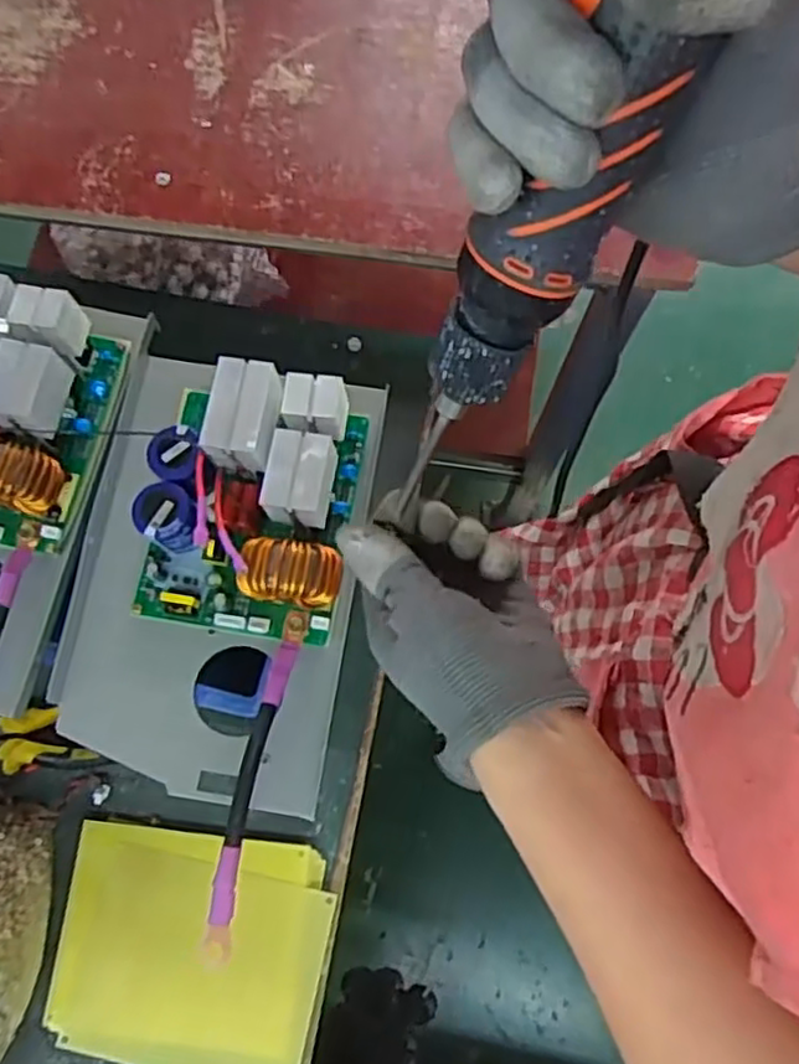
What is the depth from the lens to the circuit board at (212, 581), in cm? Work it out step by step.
Opposite edges: (360, 409), (313, 645)
Physical span across the line of sight ≈ 14.2 cm
Span in pixels = √((360 − 313)² + (645 − 409)²) = 241 px
Focal length ≈ 810 px
Distance from the camera = focal length × physical span ÷ span in pixels = 810 × 14.2 ÷ 241 = 47.7 cm
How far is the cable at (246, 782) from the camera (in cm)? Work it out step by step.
Opposite edges: (294, 610), (210, 957)
Physical span across the line of sight ≈ 20.2 cm
Span in pixels = √((294 − 210)² + (957 − 610)²) = 357 px
Distance from the camera = focal length × physical span ÷ span in pixels = 810 × 20.2 ÷ 357 = 45.8 cm
